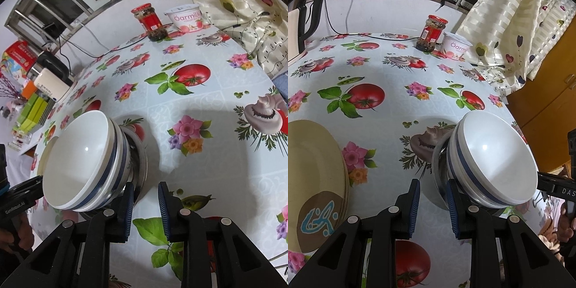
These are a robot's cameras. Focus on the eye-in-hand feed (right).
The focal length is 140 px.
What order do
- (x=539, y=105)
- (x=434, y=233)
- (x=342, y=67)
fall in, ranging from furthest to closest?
(x=539, y=105) > (x=342, y=67) > (x=434, y=233)

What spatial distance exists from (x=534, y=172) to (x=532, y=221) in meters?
0.182

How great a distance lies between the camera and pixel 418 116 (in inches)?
8.66

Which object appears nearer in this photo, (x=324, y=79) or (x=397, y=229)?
(x=397, y=229)

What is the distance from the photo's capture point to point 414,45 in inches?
15.42

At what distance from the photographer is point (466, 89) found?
0.333 meters

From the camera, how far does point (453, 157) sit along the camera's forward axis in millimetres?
115

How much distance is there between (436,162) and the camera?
0.145 meters

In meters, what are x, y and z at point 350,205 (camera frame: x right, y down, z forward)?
(-0.091, 0.068, 0.120)

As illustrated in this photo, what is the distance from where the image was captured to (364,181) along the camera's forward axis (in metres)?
0.141

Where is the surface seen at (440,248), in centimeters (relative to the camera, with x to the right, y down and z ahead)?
(1.0, 12.7, 13.0)

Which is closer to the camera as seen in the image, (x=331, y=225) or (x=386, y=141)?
(x=331, y=225)

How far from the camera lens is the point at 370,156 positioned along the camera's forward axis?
0.158 m

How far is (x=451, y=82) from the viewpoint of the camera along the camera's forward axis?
325 millimetres

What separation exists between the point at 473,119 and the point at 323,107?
0.721 feet

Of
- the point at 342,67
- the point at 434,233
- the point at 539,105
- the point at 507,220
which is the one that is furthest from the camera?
the point at 539,105

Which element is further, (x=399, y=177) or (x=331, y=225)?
(x=399, y=177)

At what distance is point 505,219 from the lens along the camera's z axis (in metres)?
0.067

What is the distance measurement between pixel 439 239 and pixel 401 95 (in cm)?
23.5

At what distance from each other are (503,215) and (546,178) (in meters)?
0.101

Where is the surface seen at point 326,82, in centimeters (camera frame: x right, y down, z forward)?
(-20.2, -12.0, 18.3)

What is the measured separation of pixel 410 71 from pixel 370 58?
0.111m

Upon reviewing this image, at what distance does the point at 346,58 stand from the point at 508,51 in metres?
0.729
